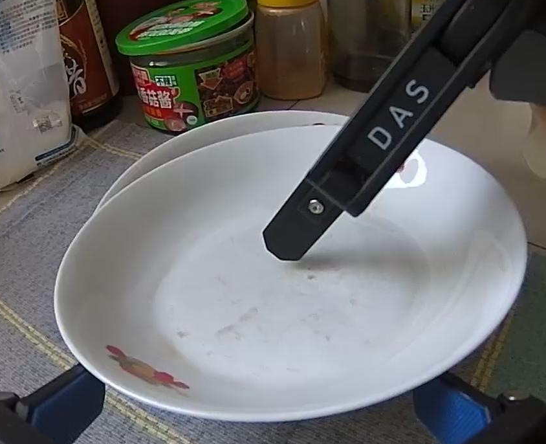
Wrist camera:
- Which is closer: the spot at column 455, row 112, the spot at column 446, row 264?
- The spot at column 446, row 264
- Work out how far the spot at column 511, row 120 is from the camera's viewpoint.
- 34.6cm
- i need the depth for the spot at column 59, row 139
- 33.3cm
